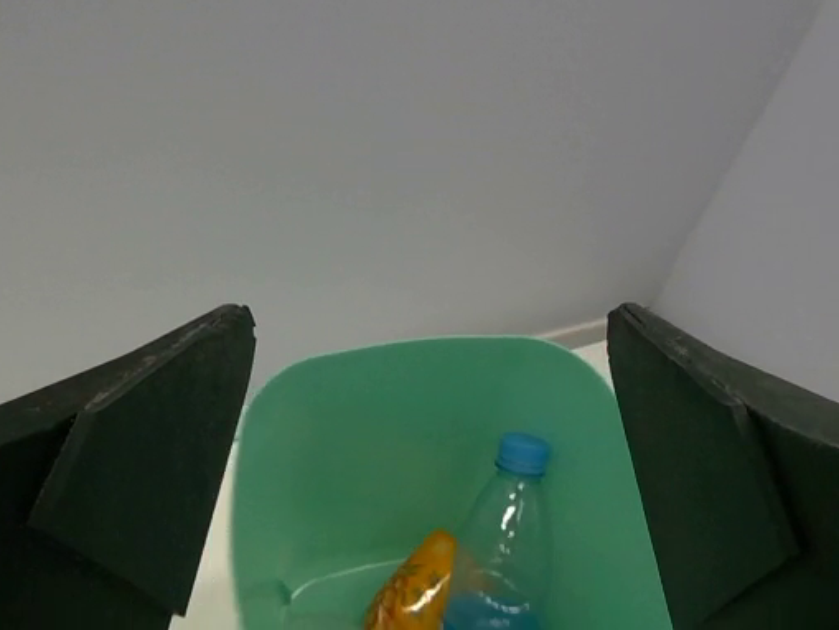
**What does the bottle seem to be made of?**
It seems to be made of clear plastic.

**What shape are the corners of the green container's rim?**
The corners of the rim are rounded.

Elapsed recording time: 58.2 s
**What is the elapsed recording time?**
58.2 s

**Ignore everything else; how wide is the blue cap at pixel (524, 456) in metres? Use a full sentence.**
The span of the blue cap at pixel (524, 456) from edge to edge is 0.030 m.

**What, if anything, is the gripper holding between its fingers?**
The gripper isn't holding anything.

